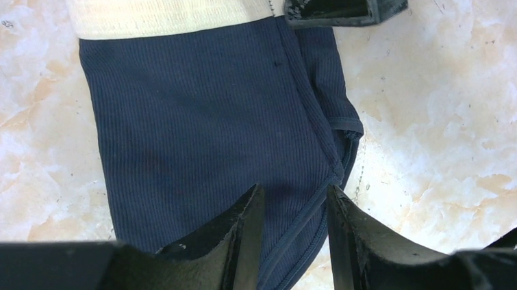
What side-to-side motion aligns the claw with the cloth at <226, 115>? Write numbers in words.
left: four centimetres
L/R offset to the beige waistband from the tips? Write numbers in words.
left: ten centimetres
the depth at the beige waistband? Write numbers in words.
seventeen centimetres
